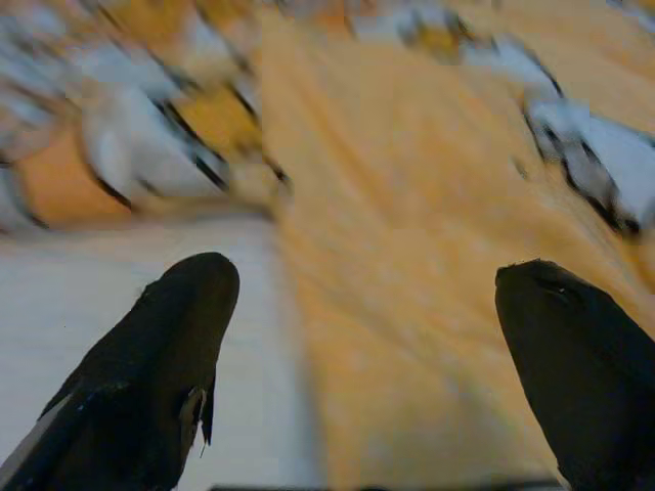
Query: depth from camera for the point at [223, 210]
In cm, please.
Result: about 29.8 cm
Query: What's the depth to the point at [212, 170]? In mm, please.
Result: about 296 mm
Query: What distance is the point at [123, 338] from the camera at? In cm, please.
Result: about 6.6 cm
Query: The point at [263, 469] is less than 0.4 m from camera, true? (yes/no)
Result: yes
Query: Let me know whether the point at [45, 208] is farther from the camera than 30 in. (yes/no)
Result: no
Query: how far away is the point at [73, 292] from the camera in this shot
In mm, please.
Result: about 293 mm
